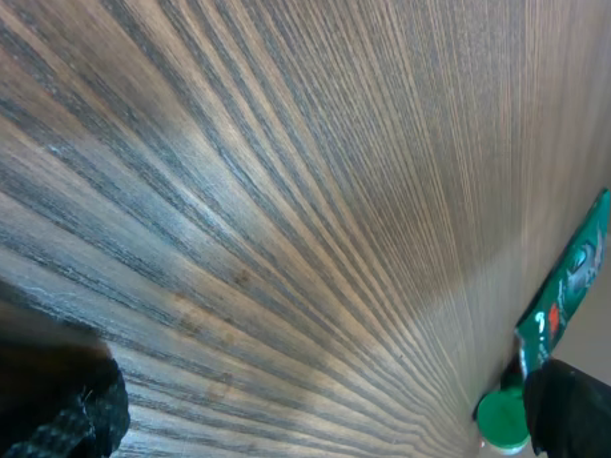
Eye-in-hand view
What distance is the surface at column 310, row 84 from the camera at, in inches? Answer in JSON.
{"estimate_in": 4}
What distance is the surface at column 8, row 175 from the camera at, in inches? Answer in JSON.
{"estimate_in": 3}
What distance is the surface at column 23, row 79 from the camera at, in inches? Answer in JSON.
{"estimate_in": 3}
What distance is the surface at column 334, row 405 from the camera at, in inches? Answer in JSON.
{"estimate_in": 8}
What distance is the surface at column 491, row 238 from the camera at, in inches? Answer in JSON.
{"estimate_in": 11}
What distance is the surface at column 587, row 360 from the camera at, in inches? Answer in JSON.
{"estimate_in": 32}
